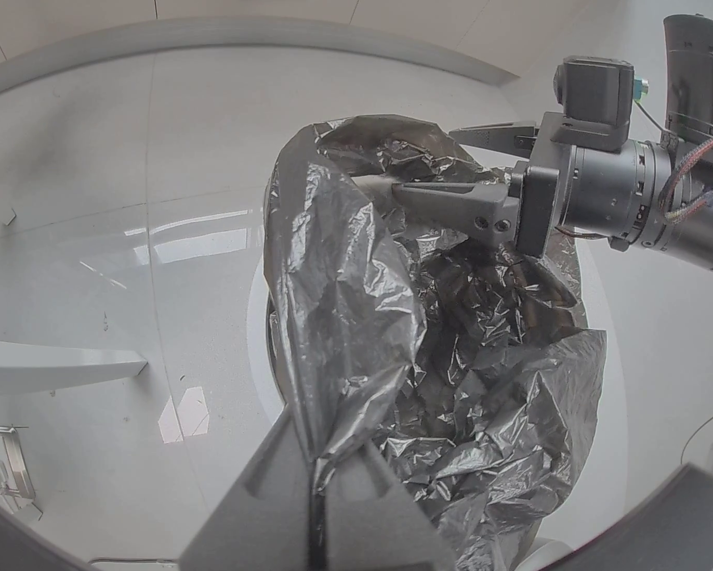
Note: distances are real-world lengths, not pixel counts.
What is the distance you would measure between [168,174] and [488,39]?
3.303 feet

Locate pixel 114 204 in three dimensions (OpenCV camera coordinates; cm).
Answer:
(-39.1, -12.6, 31.6)

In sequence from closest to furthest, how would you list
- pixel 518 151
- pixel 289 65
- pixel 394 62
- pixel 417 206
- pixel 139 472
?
pixel 417 206 < pixel 518 151 < pixel 139 472 < pixel 289 65 < pixel 394 62

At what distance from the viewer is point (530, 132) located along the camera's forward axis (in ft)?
0.57

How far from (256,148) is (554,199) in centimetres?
47.9

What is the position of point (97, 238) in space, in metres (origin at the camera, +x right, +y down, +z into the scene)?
(-0.399, -0.064, 0.297)

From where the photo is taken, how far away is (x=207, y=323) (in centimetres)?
34.6

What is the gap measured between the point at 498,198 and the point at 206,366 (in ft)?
1.25

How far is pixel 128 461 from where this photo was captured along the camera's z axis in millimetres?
254

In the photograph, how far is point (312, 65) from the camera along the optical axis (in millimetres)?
553

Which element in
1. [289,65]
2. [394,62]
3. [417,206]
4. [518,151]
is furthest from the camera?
[394,62]

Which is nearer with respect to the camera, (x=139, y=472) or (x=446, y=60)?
(x=139, y=472)

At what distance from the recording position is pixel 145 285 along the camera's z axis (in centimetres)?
31.9

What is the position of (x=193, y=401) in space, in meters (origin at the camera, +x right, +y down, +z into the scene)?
(-0.216, 0.165, 0.314)

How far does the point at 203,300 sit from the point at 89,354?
0.605 feet

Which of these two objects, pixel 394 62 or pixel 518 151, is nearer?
pixel 518 151

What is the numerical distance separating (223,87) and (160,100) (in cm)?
14.1

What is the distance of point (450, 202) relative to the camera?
0.456ft

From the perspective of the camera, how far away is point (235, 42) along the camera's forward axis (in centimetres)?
48.4

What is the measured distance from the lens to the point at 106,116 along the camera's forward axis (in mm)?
326

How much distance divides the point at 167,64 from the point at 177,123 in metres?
0.22

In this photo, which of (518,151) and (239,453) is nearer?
(518,151)

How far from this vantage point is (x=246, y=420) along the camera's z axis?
1.104ft
